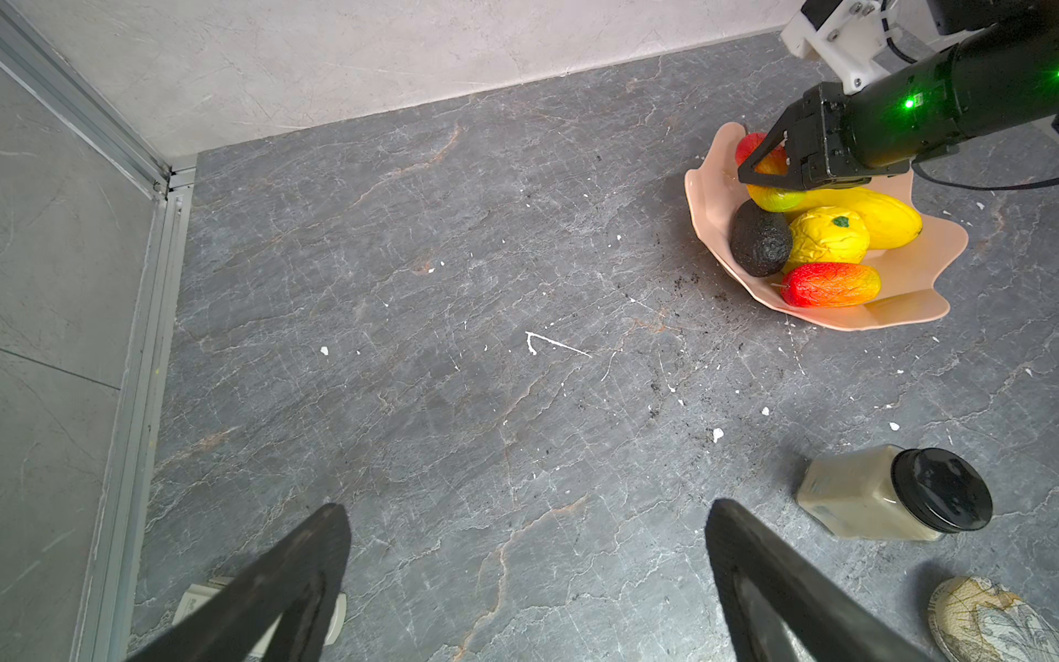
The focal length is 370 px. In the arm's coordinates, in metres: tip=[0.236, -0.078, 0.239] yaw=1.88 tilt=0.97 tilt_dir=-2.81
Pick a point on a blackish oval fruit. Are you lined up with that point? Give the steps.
Blackish oval fruit: pixel (759, 240)
Going straight down, the gripper lands at: (532, 538)
Offset right in the picture ≈ 0.225 m
Offset up in the picture ≈ 0.238 m
Picture right, in the arm's axes = (cos(yaw), sin(yaw)) = (cos(1.88), sin(1.88)) = (-0.304, 0.953)
Picture up, in the arm's axes = (-sin(yaw), cos(yaw)) = (-0.953, -0.304)
Move = offset right × picture right + offset up × picture up = 0.225 × (-0.304, 0.953) + 0.238 × (-0.953, -0.304) = (-0.295, 0.142) m
Goal = tip + move = (0.236, -0.078) + (-0.295, 0.142) = (-0.059, 0.064) m
Distance to move = √((-0.295)² + 0.142²) = 0.327 m
Lined up (within 0.02 m)? 0.327 ≥ 0.02, so no
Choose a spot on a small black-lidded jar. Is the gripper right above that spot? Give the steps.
Small black-lidded jar: pixel (894, 495)
Going straight down, the gripper lands at: (532, 538)
Offset right in the picture ≈ 0.220 m
Offset up in the picture ≈ 0.020 m
Picture right, in the arm's axes = (cos(yaw), sin(yaw)) = (cos(1.88), sin(1.88)) = (-0.304, 0.953)
Picture up, in the arm's axes = (-sin(yaw), cos(yaw)) = (-0.953, -0.304)
Move = offset right × picture right + offset up × picture up = 0.220 × (-0.304, 0.953) + 0.020 × (-0.953, -0.304) = (-0.086, 0.204) m
Goal = tip + move = (0.236, -0.078) + (-0.086, 0.204) = (0.150, 0.126) m
Distance to move = √((-0.086)² + 0.204²) = 0.221 m
Lined up (within 0.02 m)? 0.221 ≥ 0.02, so no
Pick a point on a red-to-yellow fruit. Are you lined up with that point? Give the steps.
Red-to-yellow fruit: pixel (830, 284)
Going straight down, the gripper lands at: (532, 538)
Offset right in the picture ≈ 0.278 m
Offset up in the picture ≈ 0.190 m
Picture right, in the arm's axes = (cos(yaw), sin(yaw)) = (cos(1.88), sin(1.88)) = (-0.304, 0.953)
Picture up, in the arm's axes = (-sin(yaw), cos(yaw)) = (-0.953, -0.304)
Move = offset right × picture right + offset up × picture up = 0.278 × (-0.304, 0.953) + 0.190 × (-0.953, -0.304) = (-0.266, 0.207) m
Goal = tip + move = (0.236, -0.078) + (-0.266, 0.207) = (-0.030, 0.129) m
Distance to move = √((-0.266)² + 0.207²) = 0.337 m
Lined up (within 0.02 m)? 0.337 ≥ 0.02, so no
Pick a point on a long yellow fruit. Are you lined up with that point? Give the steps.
Long yellow fruit: pixel (877, 214)
Going straight down, the gripper lands at: (532, 538)
Offset right in the picture ≈ 0.334 m
Offset up in the picture ≈ 0.252 m
Picture right, in the arm's axes = (cos(yaw), sin(yaw)) = (cos(1.88), sin(1.88)) = (-0.304, 0.953)
Picture up, in the arm's axes = (-sin(yaw), cos(yaw)) = (-0.953, -0.304)
Move = offset right × picture right + offset up × picture up = 0.334 × (-0.304, 0.953) + 0.252 × (-0.953, -0.304) = (-0.342, 0.242) m
Goal = tip + move = (0.236, -0.078) + (-0.342, 0.242) = (-0.106, 0.164) m
Distance to move = √((-0.342)² + 0.242²) = 0.419 m
Lined up (within 0.02 m)? 0.419 ≥ 0.02, so no
